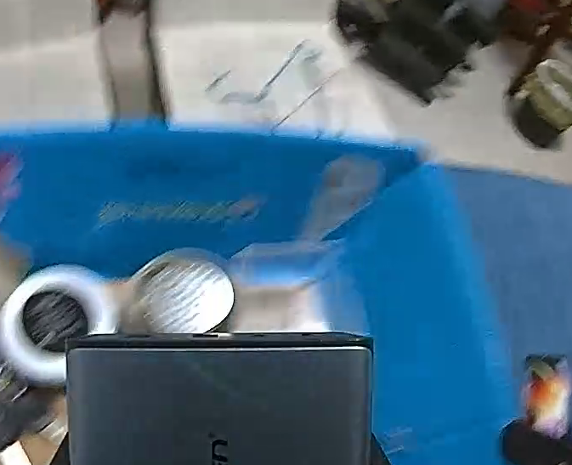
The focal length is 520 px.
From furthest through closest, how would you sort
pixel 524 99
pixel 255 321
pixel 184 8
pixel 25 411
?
pixel 524 99, pixel 184 8, pixel 255 321, pixel 25 411

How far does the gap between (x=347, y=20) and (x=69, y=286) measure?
1.710 m

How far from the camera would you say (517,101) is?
188.6 cm

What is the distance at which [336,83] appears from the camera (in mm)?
987

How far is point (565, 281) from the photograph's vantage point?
473 mm

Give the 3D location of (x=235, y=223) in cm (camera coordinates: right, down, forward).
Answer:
(-3.4, -0.6, 34.5)

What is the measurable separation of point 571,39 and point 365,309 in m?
1.865

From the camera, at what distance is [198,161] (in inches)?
12.17

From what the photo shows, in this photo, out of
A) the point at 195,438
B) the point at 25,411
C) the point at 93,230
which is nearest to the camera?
the point at 195,438

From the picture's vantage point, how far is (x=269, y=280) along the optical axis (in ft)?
1.223

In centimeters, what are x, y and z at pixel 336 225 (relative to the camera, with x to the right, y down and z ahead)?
(3.6, -0.5, 36.3)

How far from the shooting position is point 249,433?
0.087 m

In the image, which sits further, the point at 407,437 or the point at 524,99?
the point at 524,99

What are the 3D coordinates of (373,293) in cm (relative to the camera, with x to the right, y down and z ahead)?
(5.9, 4.0, 34.7)

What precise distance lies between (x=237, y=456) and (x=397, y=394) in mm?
249

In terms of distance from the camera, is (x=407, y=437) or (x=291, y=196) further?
(x=291, y=196)

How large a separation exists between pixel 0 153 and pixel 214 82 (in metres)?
0.683

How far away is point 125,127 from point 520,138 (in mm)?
1817

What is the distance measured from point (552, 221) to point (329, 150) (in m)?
0.323

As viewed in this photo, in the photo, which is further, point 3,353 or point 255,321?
point 255,321

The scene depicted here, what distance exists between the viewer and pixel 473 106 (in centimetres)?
180.6

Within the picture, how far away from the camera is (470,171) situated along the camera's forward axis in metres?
0.507

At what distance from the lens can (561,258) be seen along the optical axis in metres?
0.488
